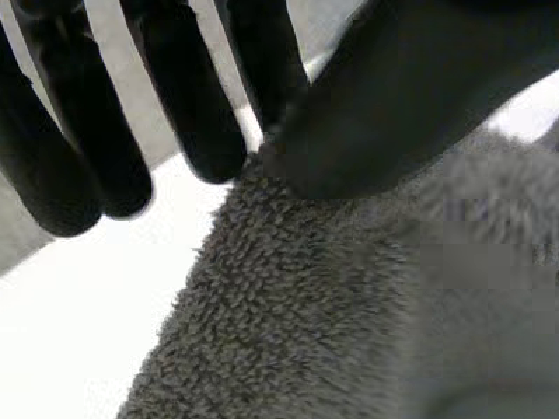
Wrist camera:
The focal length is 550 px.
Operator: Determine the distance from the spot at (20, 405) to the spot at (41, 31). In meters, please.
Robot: 0.397 m
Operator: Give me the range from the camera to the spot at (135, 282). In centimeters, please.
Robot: 54.3 cm
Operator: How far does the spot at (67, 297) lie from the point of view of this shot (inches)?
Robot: 22.2 in
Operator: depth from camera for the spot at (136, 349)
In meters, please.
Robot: 0.445 m
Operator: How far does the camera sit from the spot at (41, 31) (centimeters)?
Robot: 13.1 cm
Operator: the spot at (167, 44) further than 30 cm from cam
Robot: Nope
